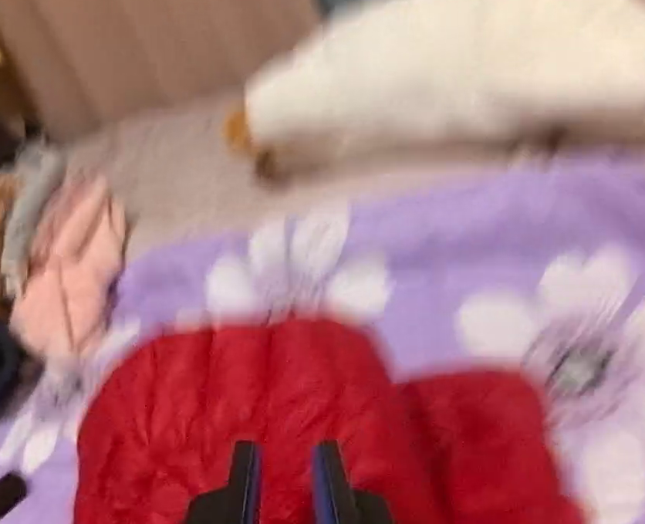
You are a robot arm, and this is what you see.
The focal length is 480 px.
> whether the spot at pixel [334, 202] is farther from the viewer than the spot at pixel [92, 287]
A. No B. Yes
A.
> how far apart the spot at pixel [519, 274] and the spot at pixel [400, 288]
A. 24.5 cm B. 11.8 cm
B.
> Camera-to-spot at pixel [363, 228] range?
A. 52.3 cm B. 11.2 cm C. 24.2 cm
A.
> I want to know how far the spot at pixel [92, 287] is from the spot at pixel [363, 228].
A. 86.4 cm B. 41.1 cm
B.
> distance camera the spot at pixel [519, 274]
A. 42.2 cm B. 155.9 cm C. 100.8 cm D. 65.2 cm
A.
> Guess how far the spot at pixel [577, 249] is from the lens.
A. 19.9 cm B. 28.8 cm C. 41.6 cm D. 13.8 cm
C.
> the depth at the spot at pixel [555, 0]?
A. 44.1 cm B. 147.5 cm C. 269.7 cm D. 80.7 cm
A.
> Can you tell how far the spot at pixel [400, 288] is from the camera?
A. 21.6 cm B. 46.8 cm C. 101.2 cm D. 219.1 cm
B.
